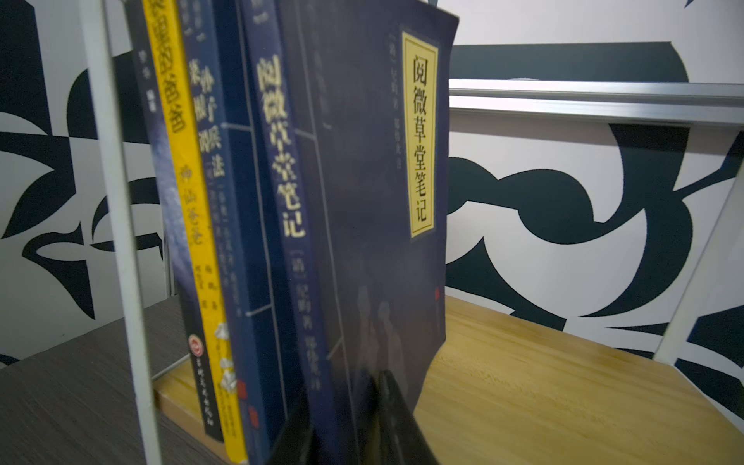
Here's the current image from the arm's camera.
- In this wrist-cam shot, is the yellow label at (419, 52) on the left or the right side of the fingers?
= right
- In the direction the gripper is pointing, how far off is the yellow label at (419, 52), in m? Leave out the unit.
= 0.082
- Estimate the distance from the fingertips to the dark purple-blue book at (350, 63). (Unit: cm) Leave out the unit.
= 10.1
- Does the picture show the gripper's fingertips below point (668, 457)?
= no
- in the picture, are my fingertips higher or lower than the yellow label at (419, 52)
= lower
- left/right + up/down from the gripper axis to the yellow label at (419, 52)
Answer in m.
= right by 0.028, up by 0.105
